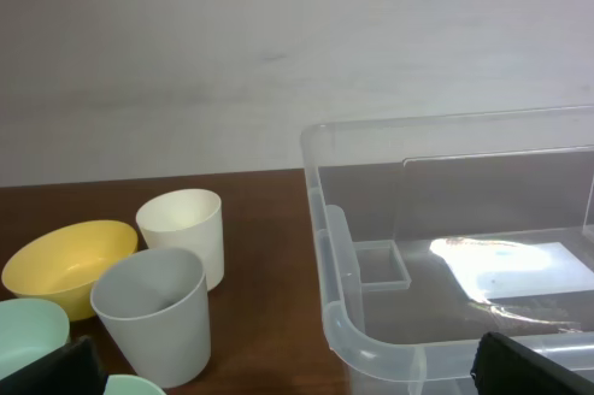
How far left/right must the TCP travel to sit in line with the cup at 180,217? Use a full sentence. Answer: The TCP must translate sideways to align with the cup at 180,217, by 0.109 m left.
By how much should the gripper move forward to bring its tips level with the cup at 180,217? Use a full sentence. Answer: The forward distance from the fingertips along the gripper's axis to the cup at 180,217 is 0.268 m.
What lateral offset separates the yellow bowl at 54,269 from the gripper's fingertips? Use a full sentence. Answer: To line the gripper up with the yellow bowl at 54,269, it needs to move 0.246 m left.
